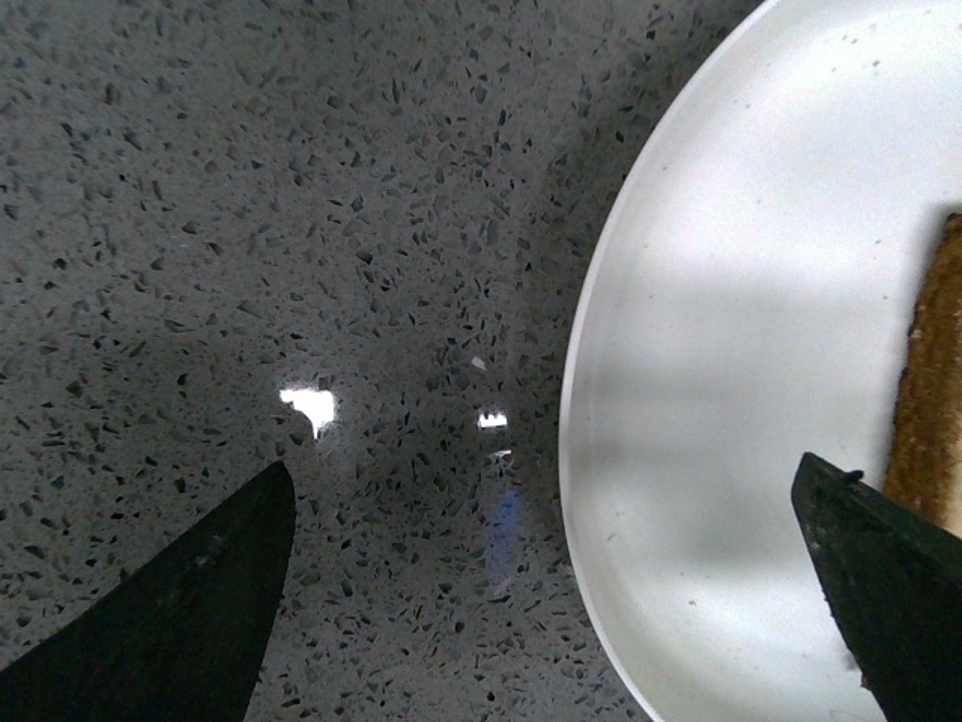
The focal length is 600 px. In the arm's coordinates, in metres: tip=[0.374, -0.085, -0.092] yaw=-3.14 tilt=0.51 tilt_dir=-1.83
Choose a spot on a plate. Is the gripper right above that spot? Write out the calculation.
Plate: at (776, 218)
Where the gripper would land: (519, 460)
Error right in the image ≈ 0.050 m
Error up in the image ≈ 0.049 m
Image right, in the arm's axes = (cos(yaw), sin(yaw)) = (cos(-3.14), sin(-3.14)) = (-1.000, -0.002)
Image up, in the arm's axes = (-sin(yaw), cos(yaw)) = (0.002, -1.000)
Move = error right · image right + error up · image up = 0.050 · (-1.000, -0.002) + 0.049 · (0.002, -1.000) = (-0.050, -0.049) m
Target = tip + move = (0.374, -0.085) + (-0.050, -0.049) = (0.324, -0.134) m
Distance to move = √((-0.050)² + (-0.049)²) = 0.070 m
Lined up (within 0.02 m)? 0.070 ≥ 0.02, so no
